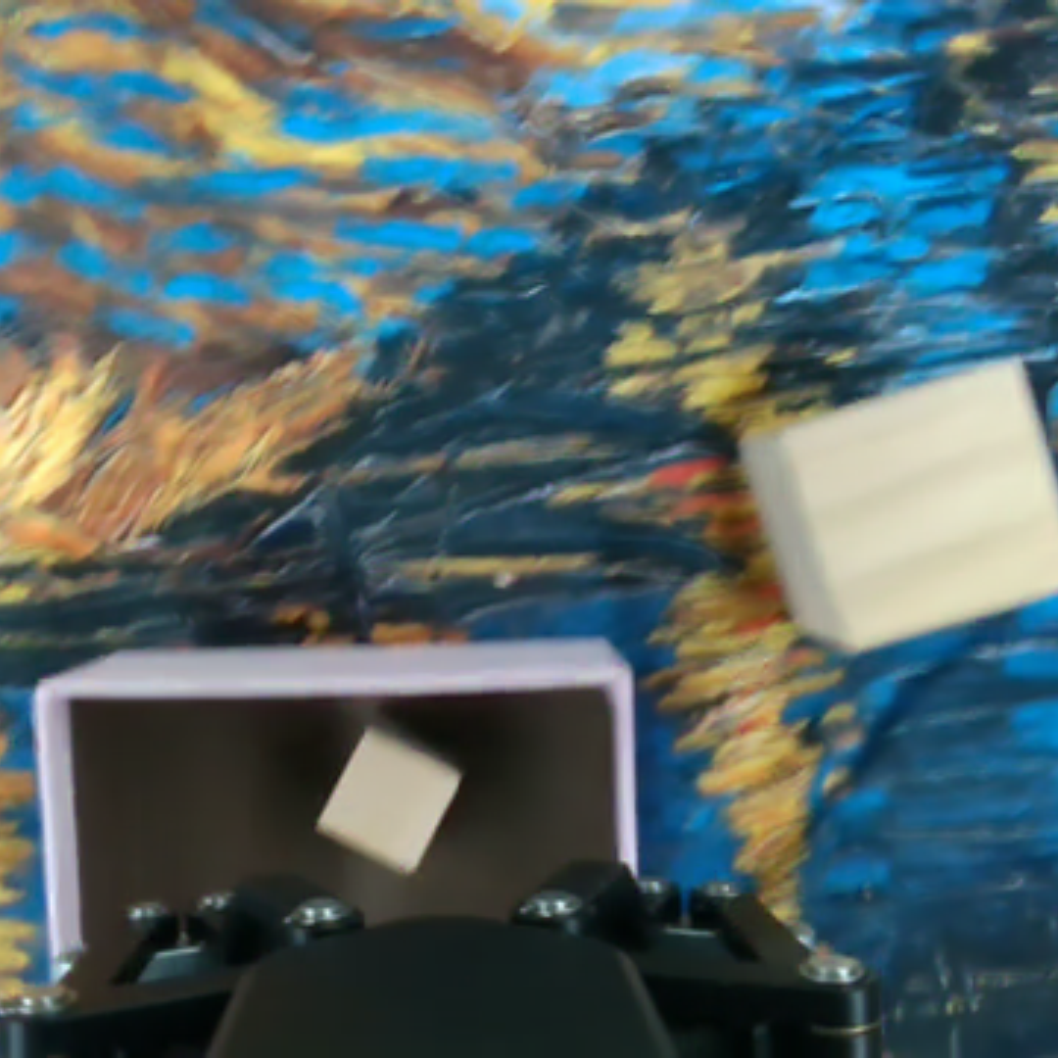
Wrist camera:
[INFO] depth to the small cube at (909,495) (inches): 13.1
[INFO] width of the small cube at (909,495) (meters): 0.072
